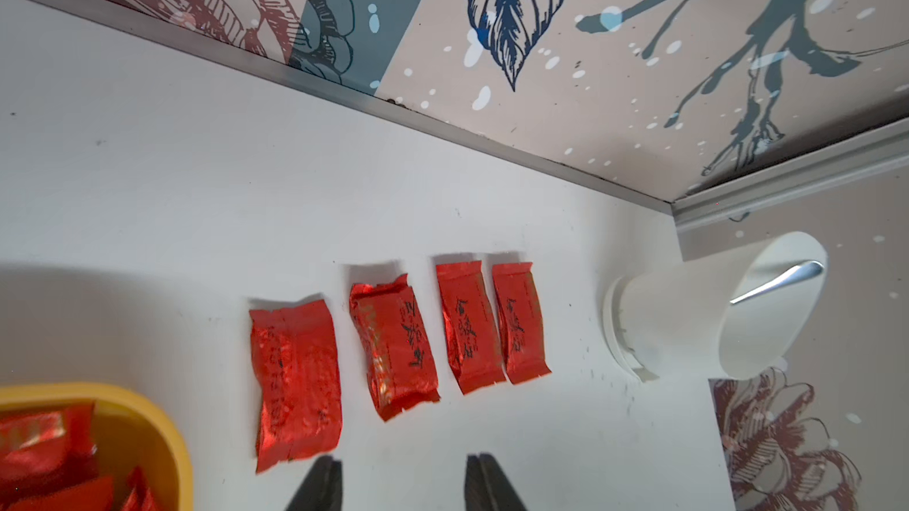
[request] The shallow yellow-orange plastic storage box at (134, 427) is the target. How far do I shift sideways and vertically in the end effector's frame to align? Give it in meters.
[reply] left 0.131 meters; down 0.068 meters
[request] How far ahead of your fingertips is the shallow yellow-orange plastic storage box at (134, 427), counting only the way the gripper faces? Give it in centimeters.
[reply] 6.8 centimeters
